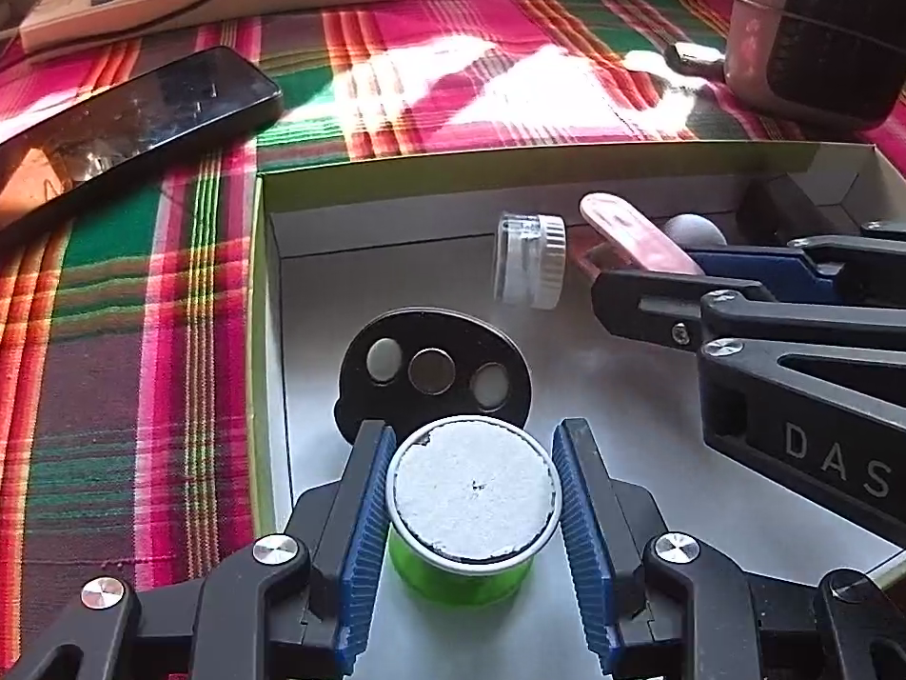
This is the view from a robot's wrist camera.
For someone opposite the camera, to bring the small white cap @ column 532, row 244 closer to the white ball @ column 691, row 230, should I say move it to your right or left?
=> left
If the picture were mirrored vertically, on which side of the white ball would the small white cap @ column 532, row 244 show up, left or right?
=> left
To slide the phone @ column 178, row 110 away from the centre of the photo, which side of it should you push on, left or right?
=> right
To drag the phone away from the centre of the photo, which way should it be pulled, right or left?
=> left
